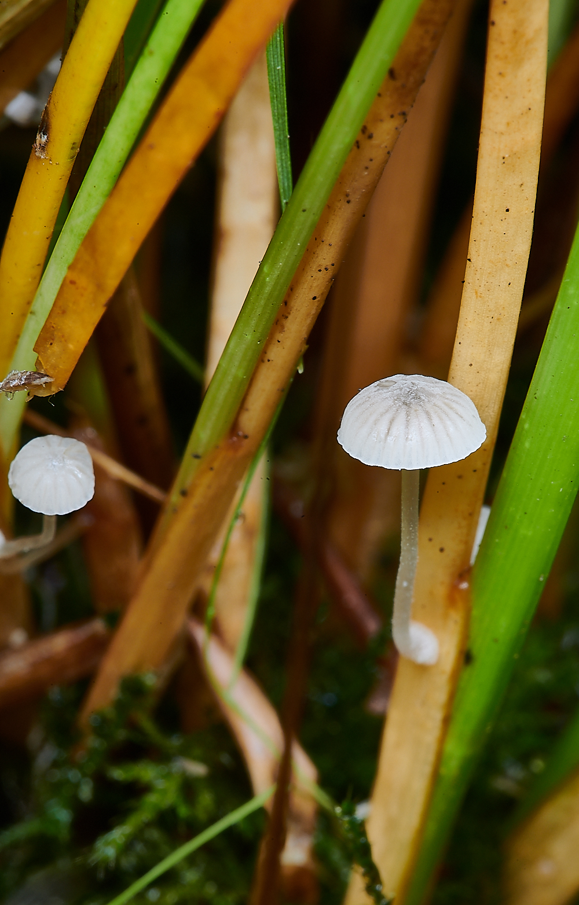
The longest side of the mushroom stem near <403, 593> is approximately 11 mm.
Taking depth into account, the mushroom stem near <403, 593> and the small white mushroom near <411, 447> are 10 mm apart.
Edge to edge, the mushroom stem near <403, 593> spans 1 mm.
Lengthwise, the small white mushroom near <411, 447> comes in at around 15 mm.
